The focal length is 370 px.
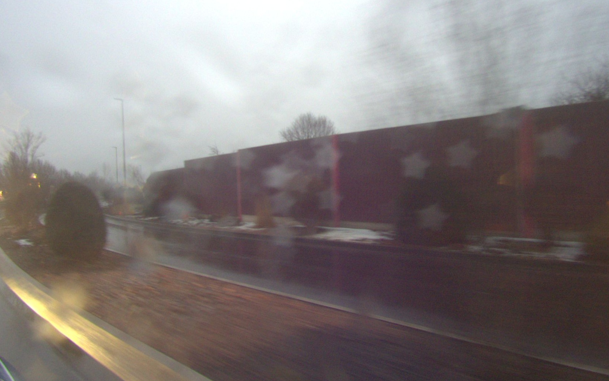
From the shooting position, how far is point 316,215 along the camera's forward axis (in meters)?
12.3

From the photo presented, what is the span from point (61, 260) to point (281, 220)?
870 cm

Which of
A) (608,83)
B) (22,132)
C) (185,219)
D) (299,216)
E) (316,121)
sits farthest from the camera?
(316,121)

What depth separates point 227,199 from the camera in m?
18.3

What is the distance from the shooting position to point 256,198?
16.5 metres

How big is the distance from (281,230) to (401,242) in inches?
194

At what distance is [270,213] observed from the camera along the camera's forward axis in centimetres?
1401

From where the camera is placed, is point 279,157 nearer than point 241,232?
No

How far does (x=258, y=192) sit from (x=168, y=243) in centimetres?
662

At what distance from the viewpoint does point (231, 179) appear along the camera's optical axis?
1787 cm

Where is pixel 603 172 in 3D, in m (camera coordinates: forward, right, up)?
(2.02, 1.62, 0.09)

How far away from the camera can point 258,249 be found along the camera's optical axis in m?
16.4

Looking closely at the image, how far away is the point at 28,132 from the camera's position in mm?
13427

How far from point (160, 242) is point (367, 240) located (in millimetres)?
16112

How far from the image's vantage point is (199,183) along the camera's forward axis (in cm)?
2045

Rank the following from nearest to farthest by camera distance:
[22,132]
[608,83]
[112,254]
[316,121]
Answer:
[608,83], [112,254], [22,132], [316,121]

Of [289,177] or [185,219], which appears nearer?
[289,177]

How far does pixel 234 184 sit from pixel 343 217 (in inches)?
269

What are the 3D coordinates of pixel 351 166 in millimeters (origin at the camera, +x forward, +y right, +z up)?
(12738, 1600, 809)

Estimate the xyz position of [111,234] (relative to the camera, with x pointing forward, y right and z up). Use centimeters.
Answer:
(764, -397, -88)

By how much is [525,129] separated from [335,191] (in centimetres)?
1138

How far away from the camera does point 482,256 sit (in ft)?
25.4
